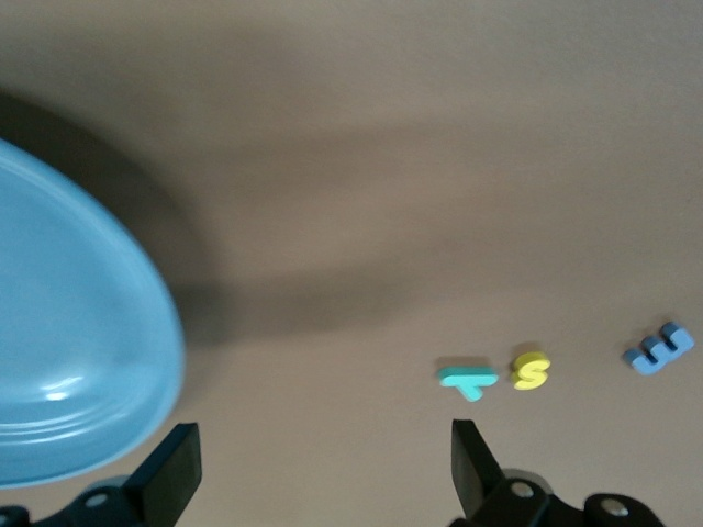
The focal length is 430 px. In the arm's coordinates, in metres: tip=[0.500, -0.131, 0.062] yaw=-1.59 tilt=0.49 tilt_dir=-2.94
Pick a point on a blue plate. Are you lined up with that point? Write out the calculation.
Blue plate: pixel (91, 337)
Spot straight below the gripper: (318, 316)
Offset right in the image ≈ -0.109 m
Offset up in the image ≈ 0.006 m (measured parallel to the ground, though from here the point appears below the landing spot)
Image right, in the arm's axes = (cos(yaw), sin(yaw)) = (cos(-1.59), sin(-1.59)) = (-0.019, -1.000)
Image up, in the arm's axes = (-sin(yaw), cos(yaw)) = (1.000, -0.019)
Move = offset right × image right + offset up × image up = -0.109 × (-0.019, -1.000) + 0.006 × (1.000, -0.019) = (0.008, 0.109) m
New position = tip + move = (0.500, -0.131) + (0.008, 0.109) = (0.508, -0.022) m
Distance to move = √(0.008² + 0.109²) = 0.109 m
Lined up (within 0.02 m)? 0.109 ≥ 0.02, so no
